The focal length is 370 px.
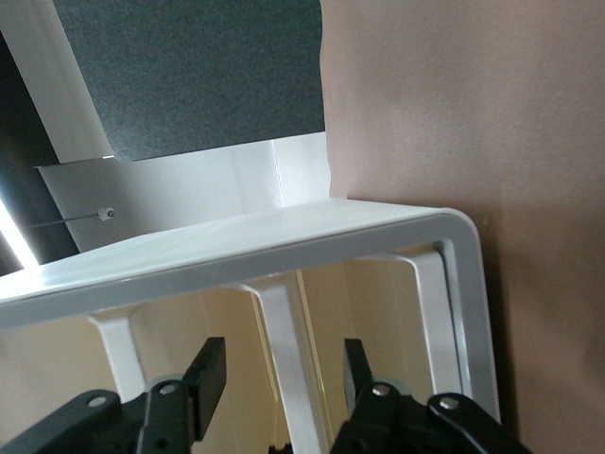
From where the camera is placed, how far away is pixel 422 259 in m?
0.153

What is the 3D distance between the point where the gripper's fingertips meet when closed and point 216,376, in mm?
32

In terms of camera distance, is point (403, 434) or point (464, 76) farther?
point (464, 76)

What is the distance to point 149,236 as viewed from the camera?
0.352m

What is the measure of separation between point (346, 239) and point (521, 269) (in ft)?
0.222

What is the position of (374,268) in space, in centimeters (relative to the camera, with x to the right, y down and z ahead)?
(3.7, 2.0, 19.8)

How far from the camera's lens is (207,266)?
141 mm

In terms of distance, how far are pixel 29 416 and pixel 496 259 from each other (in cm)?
22.6

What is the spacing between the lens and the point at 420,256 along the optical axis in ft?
0.502

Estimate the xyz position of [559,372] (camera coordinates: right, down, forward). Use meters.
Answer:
(0.089, 0.049, 0.127)

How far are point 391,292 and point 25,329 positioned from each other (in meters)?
0.174

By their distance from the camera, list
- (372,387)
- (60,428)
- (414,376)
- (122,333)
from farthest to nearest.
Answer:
(414,376), (122,333), (372,387), (60,428)

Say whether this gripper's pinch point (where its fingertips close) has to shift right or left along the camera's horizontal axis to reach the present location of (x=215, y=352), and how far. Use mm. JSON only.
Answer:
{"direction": "left", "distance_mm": 26}

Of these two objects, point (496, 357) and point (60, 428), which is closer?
point (60, 428)

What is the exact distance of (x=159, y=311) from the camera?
0.576 ft

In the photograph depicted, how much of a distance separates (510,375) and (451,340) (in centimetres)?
3.1

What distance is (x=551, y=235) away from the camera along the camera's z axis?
0.119 metres

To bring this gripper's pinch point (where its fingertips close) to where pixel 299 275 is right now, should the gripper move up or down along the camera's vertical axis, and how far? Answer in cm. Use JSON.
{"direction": "up", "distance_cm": 4.4}

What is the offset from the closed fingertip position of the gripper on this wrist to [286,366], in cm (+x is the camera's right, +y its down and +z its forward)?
(0.3, -0.6, -1.3)

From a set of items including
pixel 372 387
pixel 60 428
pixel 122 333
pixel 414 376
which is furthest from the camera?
pixel 414 376

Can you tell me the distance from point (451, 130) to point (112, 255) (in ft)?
0.694

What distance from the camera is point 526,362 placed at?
146 mm

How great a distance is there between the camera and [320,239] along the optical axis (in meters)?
0.141

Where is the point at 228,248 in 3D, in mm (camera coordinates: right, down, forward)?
(-33, 7, 158)

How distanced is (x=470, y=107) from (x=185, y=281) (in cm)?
13.7

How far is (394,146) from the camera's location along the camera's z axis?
26.0 centimetres

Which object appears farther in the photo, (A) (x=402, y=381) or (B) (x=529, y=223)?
(A) (x=402, y=381)
